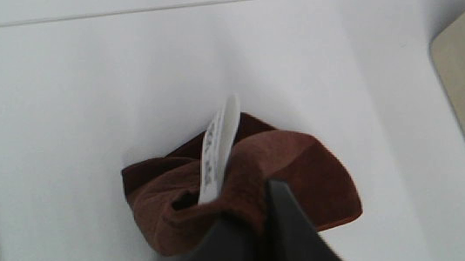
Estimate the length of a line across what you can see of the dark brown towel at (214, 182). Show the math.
Real size: about 21.3 cm
Endpoints: (126, 197), (339, 162)
Size in the image = sqrt((339 - 126)^2 + (197 - 162)^2) = 216 px
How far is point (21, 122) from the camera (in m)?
0.387
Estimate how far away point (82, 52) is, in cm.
42.2
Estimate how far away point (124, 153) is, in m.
0.401
